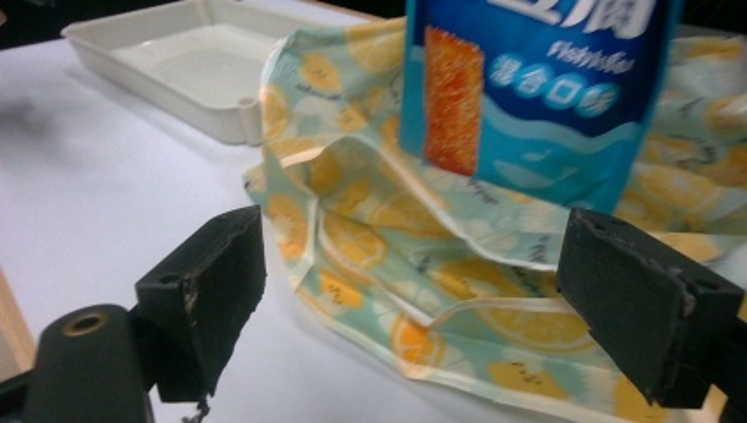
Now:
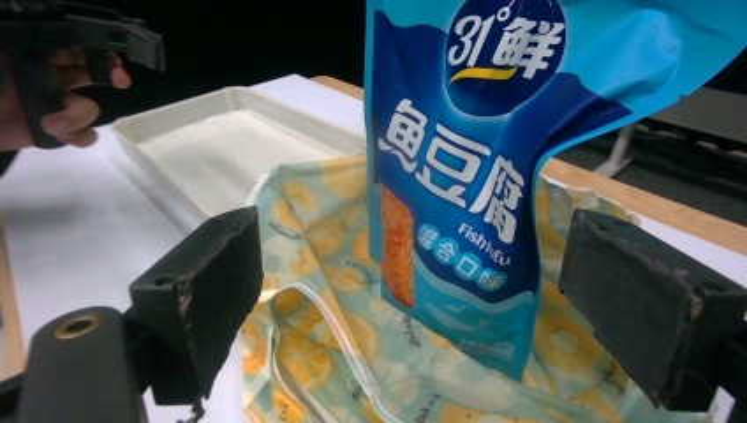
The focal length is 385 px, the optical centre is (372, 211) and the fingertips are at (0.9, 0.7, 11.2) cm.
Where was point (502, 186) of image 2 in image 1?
out of view
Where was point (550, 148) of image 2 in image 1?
out of view
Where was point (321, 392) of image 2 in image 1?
[380, 269]
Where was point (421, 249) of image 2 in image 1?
[496, 88]
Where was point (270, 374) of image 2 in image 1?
[314, 258]
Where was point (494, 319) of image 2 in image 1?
[583, 164]
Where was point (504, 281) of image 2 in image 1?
[615, 99]
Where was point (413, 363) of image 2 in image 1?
[493, 221]
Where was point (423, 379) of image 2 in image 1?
[513, 231]
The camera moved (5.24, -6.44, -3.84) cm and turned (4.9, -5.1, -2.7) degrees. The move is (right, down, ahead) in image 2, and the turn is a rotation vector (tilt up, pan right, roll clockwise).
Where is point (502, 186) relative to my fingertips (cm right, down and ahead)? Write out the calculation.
Match in image 1: out of view, so can't triangulate
Depth by eye: about 18.5 cm
Right of the camera = (x - centre x) * depth / focal length = (502 - 372) * 18.5 / 385 = 6.2 cm
Down from the camera = (y - centre y) * depth / focal length = (186 - 211) * 18.5 / 385 = -1.2 cm
Offset = (right, down, depth) - fingertips = (6.2, -1.2, 18.5) - (0.9, 0.7, 11.2) = (5.3, -1.9, 7.3) cm
Would the fingertips close on that exact spot? no
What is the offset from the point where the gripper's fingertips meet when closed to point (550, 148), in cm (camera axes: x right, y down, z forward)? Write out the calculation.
Match in image 1: out of view, so can't triangulate
Depth by eye: about 15.4 cm
Right of the camera = (x - centre x) * depth / focal length = (550 - 372) * 15.4 / 385 = 7.1 cm
Down from the camera = (y - centre y) * depth / focal length = (148 - 211) * 15.4 / 385 = -2.5 cm
Offset = (right, down, depth) - fingertips = (7.1, -2.5, 15.4) - (0.9, 0.7, 11.2) = (6.2, -3.2, 4.2) cm
Would the fingertips close on that exact spot? no
